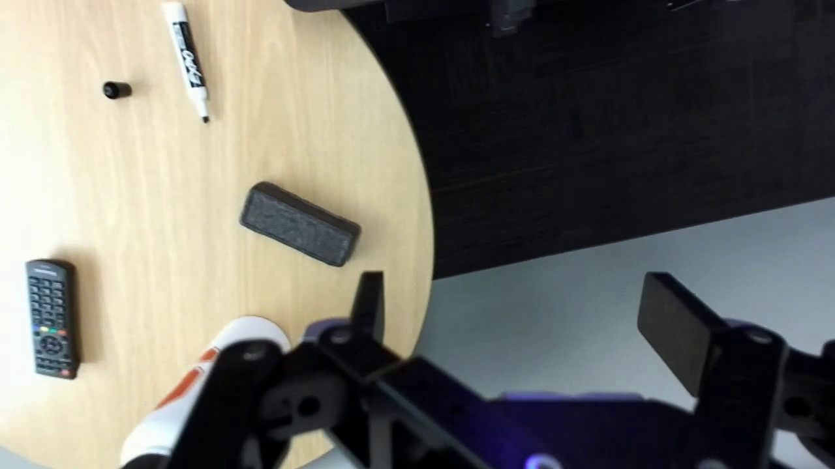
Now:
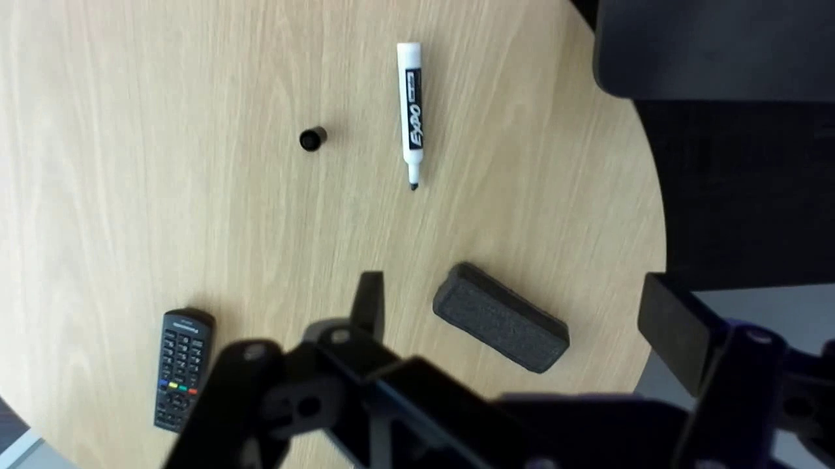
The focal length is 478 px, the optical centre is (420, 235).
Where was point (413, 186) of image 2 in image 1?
[204, 120]
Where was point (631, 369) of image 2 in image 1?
[423, 258]
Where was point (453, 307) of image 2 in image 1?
[254, 216]
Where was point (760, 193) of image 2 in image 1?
[637, 154]
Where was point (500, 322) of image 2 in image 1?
[294, 224]
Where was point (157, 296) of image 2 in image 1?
[21, 249]
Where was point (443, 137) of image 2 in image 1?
[221, 77]
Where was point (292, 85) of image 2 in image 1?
[96, 50]
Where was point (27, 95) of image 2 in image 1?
out of view
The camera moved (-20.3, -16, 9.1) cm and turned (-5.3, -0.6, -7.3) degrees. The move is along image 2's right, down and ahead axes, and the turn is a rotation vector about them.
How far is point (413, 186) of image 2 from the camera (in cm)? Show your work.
Same point in image 1: (204, 120)
Lens distortion: small
With the camera's turn undone = (204, 120) rotated by (5.3, 0.6, 7.3) degrees = (223, 46)
Parallax in x = 223 - 413 = -190 px
Pixels from centre = 223 - 420 = -197 px
Depth = (focal length × move right - pixels from centre × move ahead) / parallax = (478 × (-20.3) - (-197) × 9.1) / (-190) = (-9703.4 - (-1792.7)) / (-190) = -7910.7 / (-190) = 41.6 cm
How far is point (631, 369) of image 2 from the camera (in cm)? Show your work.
Same point in image 1: (423, 258)
Lens distortion: small
With the camera's turn undone = (423, 258) rotated by (5.3, 0.6, 7.3) degrees = (428, 214)
Parallax in x = 428 - 631 = -203 px
Pixels from centre = 428 - 420 = 8 px
Depth = (focal length × move right - pixels from centre × move ahead) / parallax = (478 × (-20.3) - 8 × 9.1) / (-203) = (-9703.4 - 72.8) / (-203) = -9776.2 / (-203) = 48.2 cm
